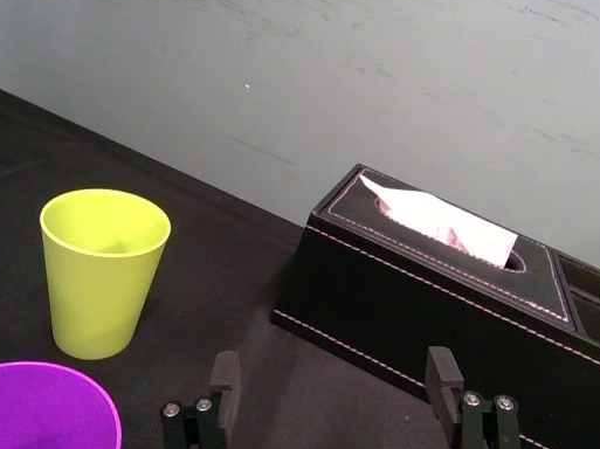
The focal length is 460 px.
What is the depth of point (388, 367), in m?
0.315
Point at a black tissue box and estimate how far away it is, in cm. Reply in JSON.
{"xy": [550, 331], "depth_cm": 26.4}
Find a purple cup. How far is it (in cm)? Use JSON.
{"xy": [35, 425], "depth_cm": 16.7}
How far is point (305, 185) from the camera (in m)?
0.739
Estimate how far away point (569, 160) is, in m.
0.598
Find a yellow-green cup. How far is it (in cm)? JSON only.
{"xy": [105, 236], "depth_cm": 27.5}
